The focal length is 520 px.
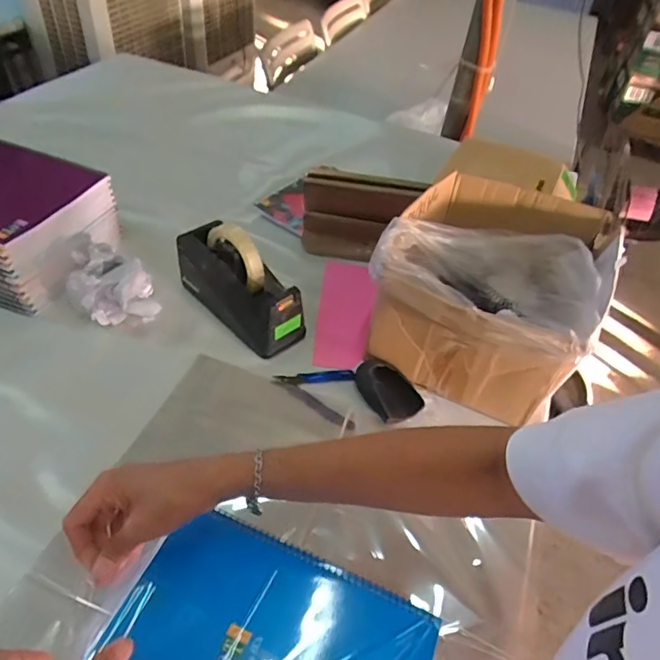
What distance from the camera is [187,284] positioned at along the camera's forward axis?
740 millimetres

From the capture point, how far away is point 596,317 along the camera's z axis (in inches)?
21.91

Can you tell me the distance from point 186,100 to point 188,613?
1.137m

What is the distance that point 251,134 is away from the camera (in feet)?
3.587

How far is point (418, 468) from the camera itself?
0.389 metres

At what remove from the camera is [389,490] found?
39.8 centimetres

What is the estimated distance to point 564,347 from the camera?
53.5 centimetres

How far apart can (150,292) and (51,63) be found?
126.3 cm

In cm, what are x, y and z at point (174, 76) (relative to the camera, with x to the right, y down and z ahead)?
(-36.2, -59.0, 121.0)

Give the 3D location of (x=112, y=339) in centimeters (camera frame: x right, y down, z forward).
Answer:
(-29.4, 1.3, 70.1)

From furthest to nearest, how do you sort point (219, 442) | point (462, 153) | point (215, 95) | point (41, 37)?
point (41, 37) > point (215, 95) > point (462, 153) > point (219, 442)

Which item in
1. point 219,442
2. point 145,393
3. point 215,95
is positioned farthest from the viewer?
point 215,95

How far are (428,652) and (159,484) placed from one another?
25.6cm

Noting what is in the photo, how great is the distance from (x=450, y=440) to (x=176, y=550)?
10.26 inches

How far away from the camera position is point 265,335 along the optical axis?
0.677 metres

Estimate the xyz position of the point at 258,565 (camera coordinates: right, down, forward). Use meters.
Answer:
(-0.063, 0.207, 0.457)

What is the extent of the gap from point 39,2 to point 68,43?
112mm

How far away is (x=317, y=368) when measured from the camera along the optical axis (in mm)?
695

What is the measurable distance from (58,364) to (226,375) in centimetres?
21.7

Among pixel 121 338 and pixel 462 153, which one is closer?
pixel 121 338

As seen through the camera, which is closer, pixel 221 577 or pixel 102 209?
pixel 221 577

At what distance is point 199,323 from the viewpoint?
0.724m

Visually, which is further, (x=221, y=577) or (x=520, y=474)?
(x=221, y=577)
